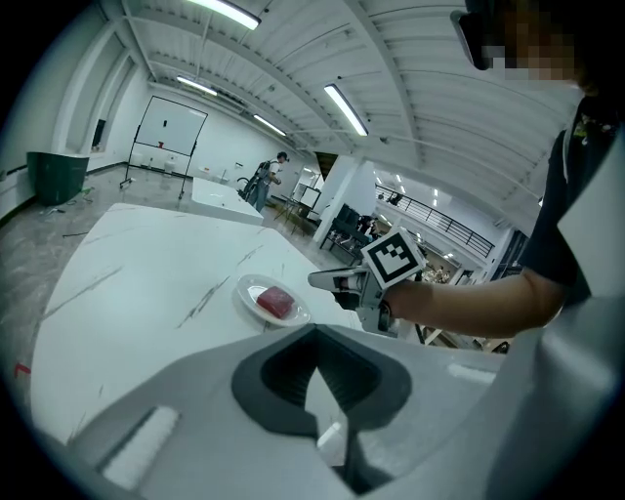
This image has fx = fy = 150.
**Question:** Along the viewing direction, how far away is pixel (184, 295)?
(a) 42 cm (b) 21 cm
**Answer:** b

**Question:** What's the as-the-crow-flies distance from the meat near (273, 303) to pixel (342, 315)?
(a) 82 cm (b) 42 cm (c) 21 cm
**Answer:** c

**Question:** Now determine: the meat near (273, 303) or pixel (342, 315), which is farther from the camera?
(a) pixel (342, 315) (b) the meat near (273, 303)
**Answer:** a

